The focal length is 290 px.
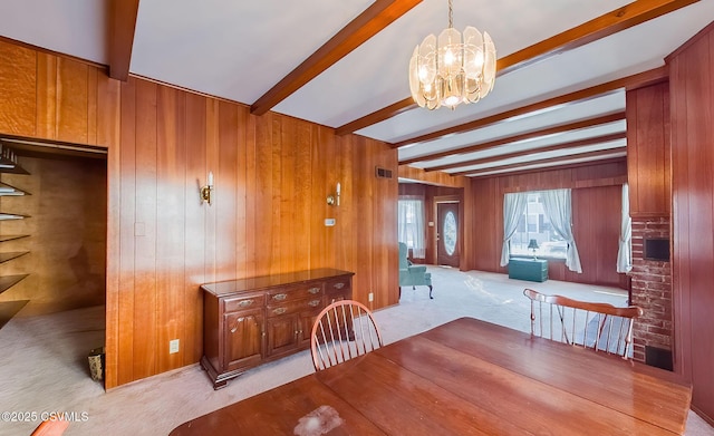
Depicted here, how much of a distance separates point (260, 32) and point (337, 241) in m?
2.61

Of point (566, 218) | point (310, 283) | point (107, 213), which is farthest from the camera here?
point (566, 218)

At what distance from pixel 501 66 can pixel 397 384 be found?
238 cm

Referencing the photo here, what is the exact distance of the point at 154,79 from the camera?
2633 mm

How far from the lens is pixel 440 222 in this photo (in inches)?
354

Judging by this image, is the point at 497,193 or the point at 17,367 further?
the point at 497,193

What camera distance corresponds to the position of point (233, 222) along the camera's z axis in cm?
311

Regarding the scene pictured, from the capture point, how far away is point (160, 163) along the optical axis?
8.79ft

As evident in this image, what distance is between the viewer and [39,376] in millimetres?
2611

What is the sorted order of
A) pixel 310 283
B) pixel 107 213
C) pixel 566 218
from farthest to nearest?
pixel 566 218, pixel 310 283, pixel 107 213

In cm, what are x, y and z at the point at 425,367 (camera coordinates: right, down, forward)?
(31, 68, 133)

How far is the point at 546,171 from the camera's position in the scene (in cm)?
690

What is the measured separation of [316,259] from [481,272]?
5.77 meters

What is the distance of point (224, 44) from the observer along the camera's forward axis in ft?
7.01

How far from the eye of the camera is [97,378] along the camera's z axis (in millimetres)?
2543

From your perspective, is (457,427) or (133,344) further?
(133,344)

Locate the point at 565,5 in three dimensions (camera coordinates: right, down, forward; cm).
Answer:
(123, -126, 174)

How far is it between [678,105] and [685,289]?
140 cm

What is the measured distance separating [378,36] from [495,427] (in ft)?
7.30

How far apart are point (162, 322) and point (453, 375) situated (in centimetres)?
262

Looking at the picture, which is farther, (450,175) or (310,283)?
(450,175)

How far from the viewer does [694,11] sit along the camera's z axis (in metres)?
1.84

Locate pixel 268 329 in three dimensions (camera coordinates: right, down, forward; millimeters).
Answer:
(-841, 1058, 2787)
